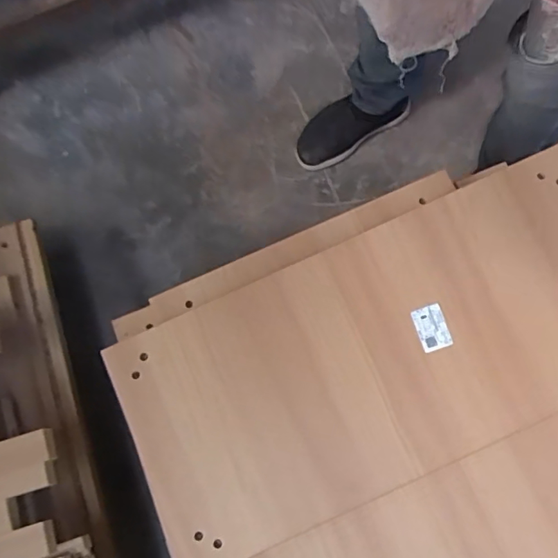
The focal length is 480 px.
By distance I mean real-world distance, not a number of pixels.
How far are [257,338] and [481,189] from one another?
0.369 meters

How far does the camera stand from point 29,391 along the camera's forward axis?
0.740m

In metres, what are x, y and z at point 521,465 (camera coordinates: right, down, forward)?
(0.309, 0.237, 0.541)

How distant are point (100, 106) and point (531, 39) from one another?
0.869 meters

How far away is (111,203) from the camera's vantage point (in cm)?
106.2

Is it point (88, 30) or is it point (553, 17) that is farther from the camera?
point (88, 30)

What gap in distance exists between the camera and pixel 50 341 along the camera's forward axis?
0.797 metres

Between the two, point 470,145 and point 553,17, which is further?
point 470,145

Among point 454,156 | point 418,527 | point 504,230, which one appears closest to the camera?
point 418,527

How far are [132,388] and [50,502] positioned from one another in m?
0.180

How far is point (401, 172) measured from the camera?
3.242 ft

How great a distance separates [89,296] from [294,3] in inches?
29.20

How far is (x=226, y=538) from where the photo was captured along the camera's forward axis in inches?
22.62

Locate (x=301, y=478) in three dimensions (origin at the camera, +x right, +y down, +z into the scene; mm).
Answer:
(29, 259, 586)

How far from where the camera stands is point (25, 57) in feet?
4.045

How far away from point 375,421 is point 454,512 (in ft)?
0.506

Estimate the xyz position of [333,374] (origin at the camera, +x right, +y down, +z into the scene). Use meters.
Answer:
(0.074, 0.130, 0.626)

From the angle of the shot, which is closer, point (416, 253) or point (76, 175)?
point (416, 253)

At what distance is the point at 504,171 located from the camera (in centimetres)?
66.1

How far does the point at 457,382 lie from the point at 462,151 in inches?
22.90

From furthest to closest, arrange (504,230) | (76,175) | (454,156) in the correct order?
1. (76,175)
2. (454,156)
3. (504,230)

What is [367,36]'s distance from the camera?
2.847 feet

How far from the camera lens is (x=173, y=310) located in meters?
0.732
